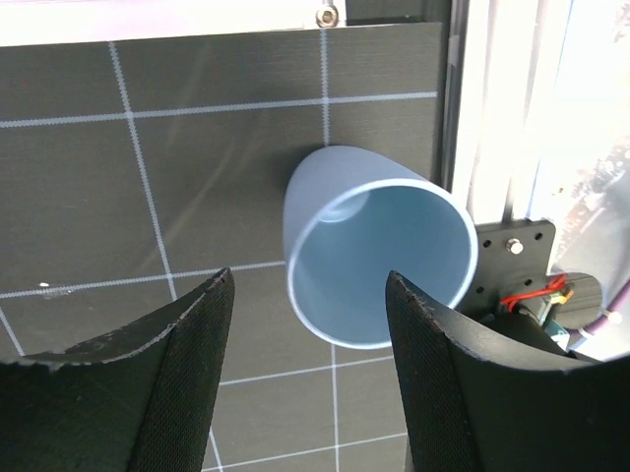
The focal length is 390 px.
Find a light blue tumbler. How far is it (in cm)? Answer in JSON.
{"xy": [364, 216], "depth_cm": 24.8}
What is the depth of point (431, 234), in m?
0.182
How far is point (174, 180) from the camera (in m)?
0.230
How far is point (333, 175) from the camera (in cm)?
16.5
